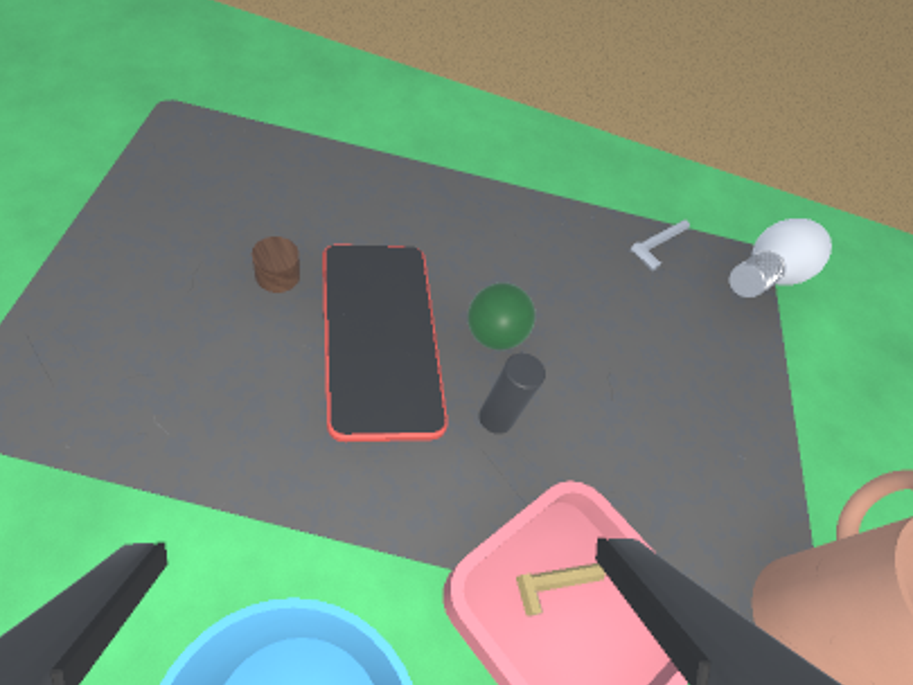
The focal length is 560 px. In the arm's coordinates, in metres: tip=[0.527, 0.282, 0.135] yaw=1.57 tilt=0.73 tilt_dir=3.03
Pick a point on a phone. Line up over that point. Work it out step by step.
Phone: at (379, 345)
Where the gripper would land, going straight down: (345, 642)
Offset right in the picture ~ 0.018 m
Offset up in the picture ~ 0.174 m
Picture right, in the arm's axes = (cos(yaw), sin(yaw)) = (cos(1.57), sin(1.57)) = (0.001, 1.000)
Picture up, in the arm's axes = (-sin(yaw), cos(yaw)) = (-1.000, 0.001)
Move = offset right * picture right + offset up * picture up = 0.018 * (0.001, 1.000) + 0.174 * (-1.000, 0.001) = (-0.174, 0.018) m
Target = tip + move = (0.527, 0.282) + (-0.174, 0.018) = (0.353, 0.300) m
Length of the move = sqrt((-0.174)**2 + 0.018**2) = 0.175 m
Lined up before the move (within 0.02 m)? 0.175 >= 0.02, so no
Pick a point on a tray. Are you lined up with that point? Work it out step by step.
Tray: at (571, 634)
Where the gripper would land, going straight down: (345, 642)
Offset right in the picture ~ 0.117 m
Offset up in the picture ~ 0.003 m
Picture right, in the arm's axes = (cos(yaw), sin(yaw)) = (cos(1.57), sin(1.57)) = (0.001, 1.000)
Picture up, in the arm's axes = (-sin(yaw), cos(yaw)) = (-1.000, 0.001)
Move = offset right * picture right + offset up * picture up = 0.117 * (0.001, 1.000) + 0.003 * (-1.000, 0.001) = (-0.003, 0.117) m
Target = tip + move = (0.527, 0.282) + (-0.003, 0.117) = (0.524, 0.399) m
Length of the move = sqrt((-0.003)**2 + 0.117**2) = 0.117 m
Lined up (within 0.02 m)? 0.117 >= 0.02, so no
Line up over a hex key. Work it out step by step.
Hex key: at (551, 582)
Where the gripper would land, going straight down: (345, 642)
Offset right in the picture ~ 0.107 m
Offset up in the picture ~ 0.028 m
Picture right, in the arm's axes = (cos(yaw), sin(yaw)) = (cos(1.57), sin(1.57)) = (0.001, 1.000)
Picture up, in the arm's axes = (-sin(yaw), cos(yaw)) = (-1.000, 0.001)
Move = offset right * picture right + offset up * picture up = 0.107 * (0.001, 1.000) + 0.028 * (-1.000, 0.001) = (-0.028, 0.107) m
Target = tip + move = (0.527, 0.282) + (-0.028, 0.107) = (0.499, 0.389) m
Length of the move = sqrt((-0.028)**2 + 0.107**2) = 0.111 m
Lined up before the move (within 0.02 m)? 0.111 >= 0.02, so no
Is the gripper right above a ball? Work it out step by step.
Ball: at (501, 316)
Where the gripper would land, going straight down: (345, 642)
Offset right in the picture ~ 0.089 m
Offset up in the picture ~ 0.179 m
Picture right, in the arm's axes = (cos(yaw), sin(yaw)) = (cos(1.57), sin(1.57)) = (0.001, 1.000)
Picture up, in the arm's axes = (-sin(yaw), cos(yaw)) = (-1.000, 0.001)
Move = offset right * picture right + offset up * picture up = 0.089 * (0.001, 1.000) + 0.179 * (-1.000, 0.001) = (-0.179, 0.089) m
Target = tip + move = (0.527, 0.282) + (-0.179, 0.089) = (0.348, 0.371) m
Length of the move = sqrt((-0.179)**2 + 0.089**2) = 0.200 m
Lined up (within 0.02 m)? 0.200 >= 0.02, so no
